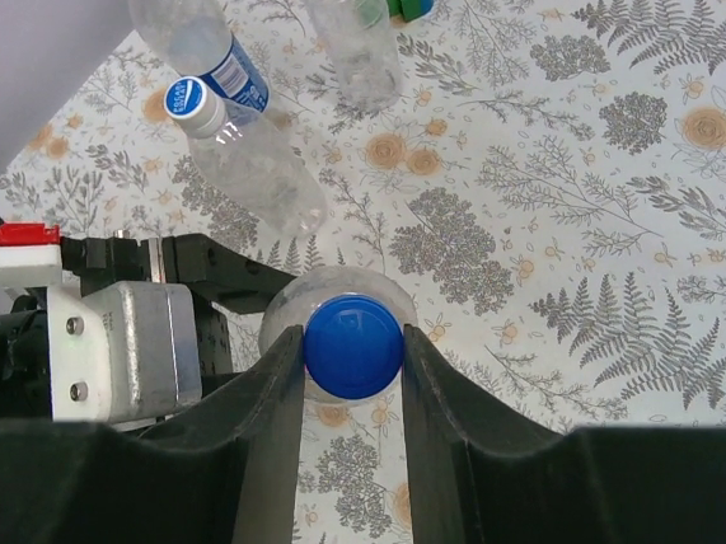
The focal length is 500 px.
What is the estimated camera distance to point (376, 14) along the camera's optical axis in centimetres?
39.9

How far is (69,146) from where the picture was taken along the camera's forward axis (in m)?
0.594

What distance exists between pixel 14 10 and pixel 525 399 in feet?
2.231

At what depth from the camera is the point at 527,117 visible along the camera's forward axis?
478mm

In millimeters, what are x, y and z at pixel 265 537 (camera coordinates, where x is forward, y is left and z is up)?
(87, 17, -46)

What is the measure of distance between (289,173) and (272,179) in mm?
18

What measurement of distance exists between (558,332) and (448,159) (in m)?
0.191

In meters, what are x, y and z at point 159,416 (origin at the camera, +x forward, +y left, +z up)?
(0.149, 0.061, -0.043)

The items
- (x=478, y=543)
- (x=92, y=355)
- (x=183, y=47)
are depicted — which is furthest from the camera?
(x=183, y=47)

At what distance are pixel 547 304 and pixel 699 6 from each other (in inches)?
12.73

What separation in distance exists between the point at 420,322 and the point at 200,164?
0.227 m

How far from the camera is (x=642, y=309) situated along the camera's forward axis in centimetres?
41.2

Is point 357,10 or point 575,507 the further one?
point 357,10

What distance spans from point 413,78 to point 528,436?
49.8 centimetres

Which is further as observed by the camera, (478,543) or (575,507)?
(478,543)

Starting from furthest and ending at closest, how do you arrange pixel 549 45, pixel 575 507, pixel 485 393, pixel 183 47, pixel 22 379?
1. pixel 549 45
2. pixel 183 47
3. pixel 22 379
4. pixel 485 393
5. pixel 575 507

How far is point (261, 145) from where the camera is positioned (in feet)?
1.153

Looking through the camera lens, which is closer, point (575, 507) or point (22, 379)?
point (575, 507)

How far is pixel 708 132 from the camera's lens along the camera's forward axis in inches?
17.23

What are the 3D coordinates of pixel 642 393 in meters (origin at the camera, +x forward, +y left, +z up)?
(0.396, -0.223, -0.097)

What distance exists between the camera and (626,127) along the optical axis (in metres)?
0.455

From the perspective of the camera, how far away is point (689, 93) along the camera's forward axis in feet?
1.478

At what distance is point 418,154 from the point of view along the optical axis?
0.492 m
